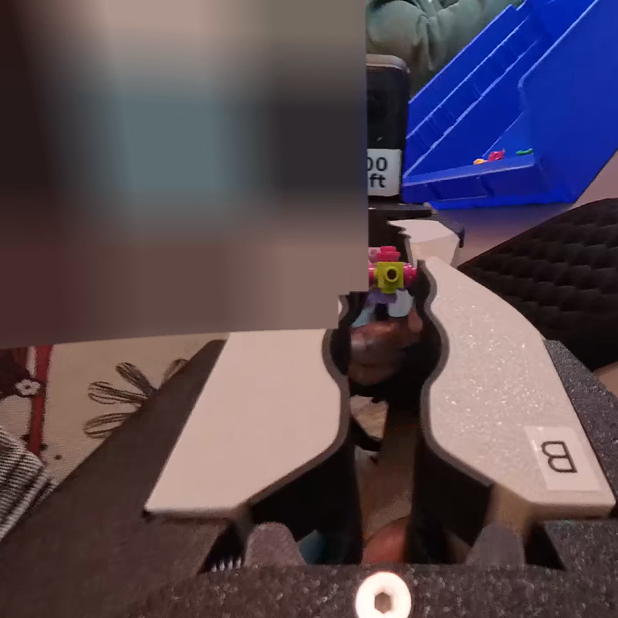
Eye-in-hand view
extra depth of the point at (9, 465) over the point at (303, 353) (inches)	3.7
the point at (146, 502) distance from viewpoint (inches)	2.8
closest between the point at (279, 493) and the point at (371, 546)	point at (279, 493)
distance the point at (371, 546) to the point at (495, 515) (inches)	7.0
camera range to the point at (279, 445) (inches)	2.9
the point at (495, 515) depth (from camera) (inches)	2.5
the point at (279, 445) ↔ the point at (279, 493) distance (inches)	0.3
